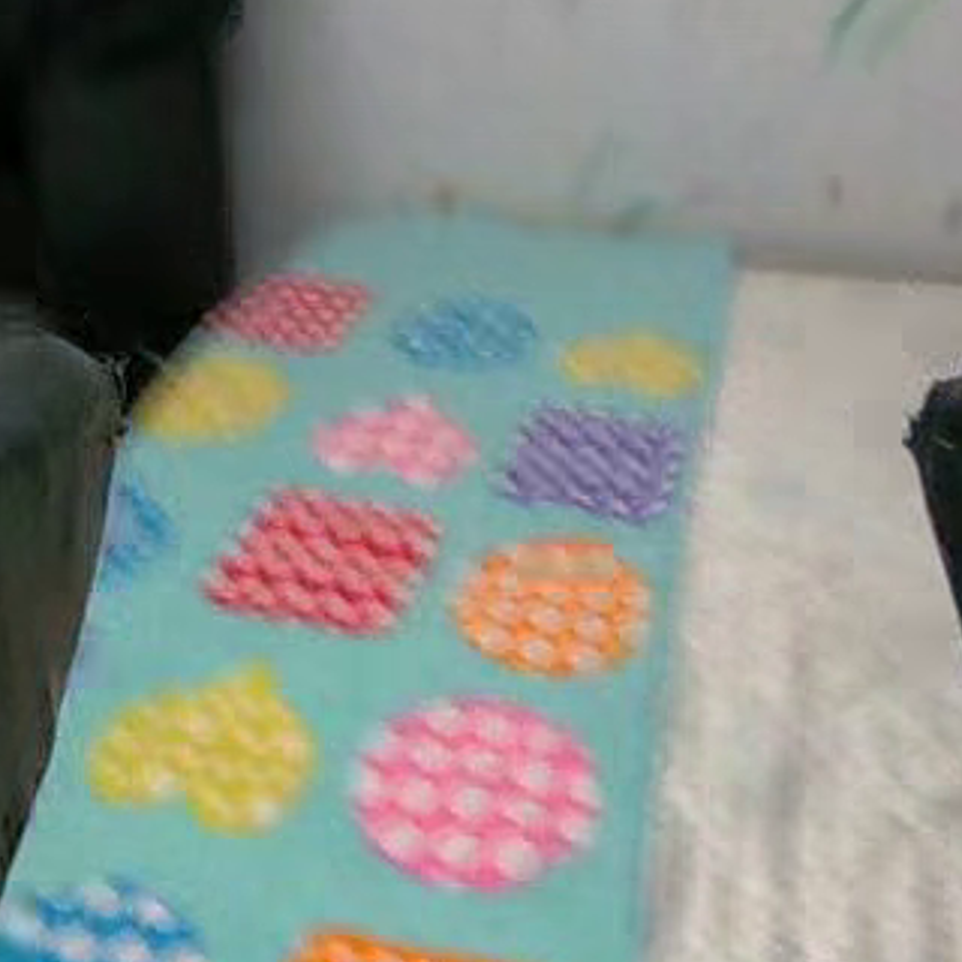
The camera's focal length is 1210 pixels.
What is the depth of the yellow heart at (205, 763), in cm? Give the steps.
True size ≈ 11.5 cm
Edge pixels: (101, 797), (307, 731)
Size in the image = √((307 - 101)² + (797 - 731)²) = 216 px
Distance from the camera = focal length · true size / size in the image = 1210 · 11.5 / 216 = 64.4 cm
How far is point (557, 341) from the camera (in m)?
1.076
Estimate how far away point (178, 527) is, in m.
0.849
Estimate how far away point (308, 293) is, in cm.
117.3
